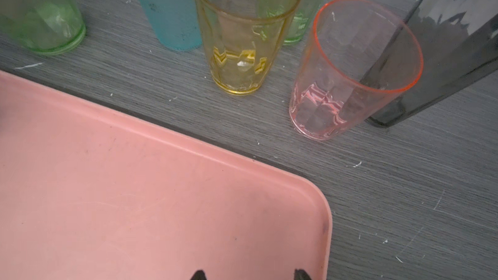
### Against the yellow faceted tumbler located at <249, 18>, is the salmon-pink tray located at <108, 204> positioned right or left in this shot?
left

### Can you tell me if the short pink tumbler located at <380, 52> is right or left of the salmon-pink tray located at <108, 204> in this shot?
right

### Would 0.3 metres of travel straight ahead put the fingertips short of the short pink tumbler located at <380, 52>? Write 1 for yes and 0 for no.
0

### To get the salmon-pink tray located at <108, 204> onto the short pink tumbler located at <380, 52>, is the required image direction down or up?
up

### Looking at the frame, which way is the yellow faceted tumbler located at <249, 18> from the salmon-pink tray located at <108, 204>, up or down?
up

